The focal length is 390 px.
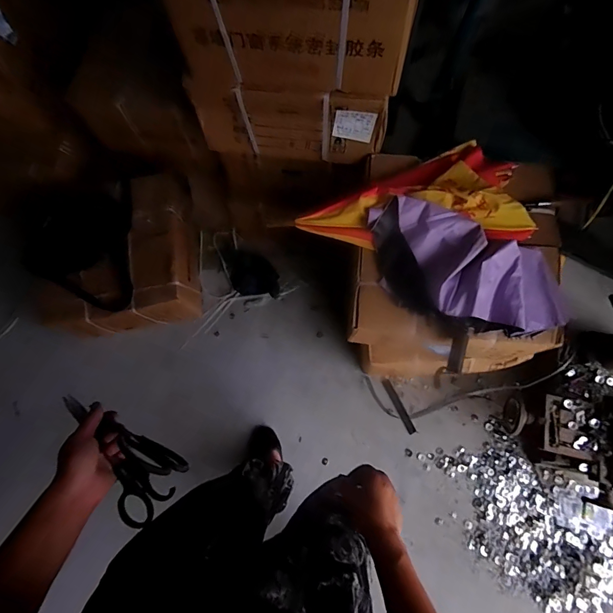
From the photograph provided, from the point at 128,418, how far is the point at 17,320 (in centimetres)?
61.4

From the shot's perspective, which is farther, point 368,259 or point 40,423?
point 40,423

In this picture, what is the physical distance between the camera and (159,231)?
128.7cm

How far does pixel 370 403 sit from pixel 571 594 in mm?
806

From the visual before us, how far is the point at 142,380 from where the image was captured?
4.599ft

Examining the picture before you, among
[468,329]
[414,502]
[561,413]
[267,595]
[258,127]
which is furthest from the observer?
[414,502]

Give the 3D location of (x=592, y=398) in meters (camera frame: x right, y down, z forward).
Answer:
(0.906, 0.292, 1.260)

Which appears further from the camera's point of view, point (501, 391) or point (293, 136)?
point (501, 391)

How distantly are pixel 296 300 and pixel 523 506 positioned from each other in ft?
3.358

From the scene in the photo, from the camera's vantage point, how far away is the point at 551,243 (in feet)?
3.131

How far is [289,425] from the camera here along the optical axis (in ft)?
4.541

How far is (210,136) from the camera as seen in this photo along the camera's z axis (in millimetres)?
1072

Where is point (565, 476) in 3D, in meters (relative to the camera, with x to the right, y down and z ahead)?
(0.858, 0.562, 1.321)

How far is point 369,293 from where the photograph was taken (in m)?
0.970

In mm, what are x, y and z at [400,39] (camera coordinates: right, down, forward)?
(176, -503, 724)

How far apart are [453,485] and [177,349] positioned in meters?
1.062

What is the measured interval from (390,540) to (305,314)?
1.040m

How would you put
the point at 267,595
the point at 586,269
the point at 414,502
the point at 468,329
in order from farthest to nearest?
the point at 586,269, the point at 414,502, the point at 468,329, the point at 267,595

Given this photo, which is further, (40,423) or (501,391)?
(40,423)

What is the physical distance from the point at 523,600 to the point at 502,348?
85.1 cm

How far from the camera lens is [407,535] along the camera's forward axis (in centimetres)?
126.1

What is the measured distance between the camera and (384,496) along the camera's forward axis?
1.745 feet

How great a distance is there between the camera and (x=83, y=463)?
0.458 meters
